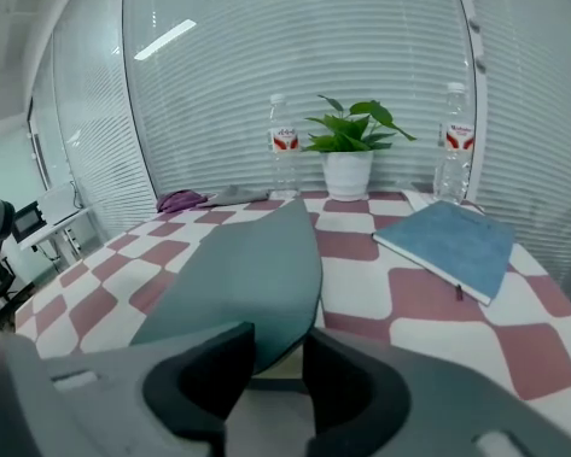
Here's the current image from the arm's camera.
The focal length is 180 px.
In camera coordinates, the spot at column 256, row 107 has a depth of 44.0 cm.
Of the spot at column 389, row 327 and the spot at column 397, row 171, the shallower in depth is the spot at column 389, row 327.
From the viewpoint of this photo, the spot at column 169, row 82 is 44.8 cm away.
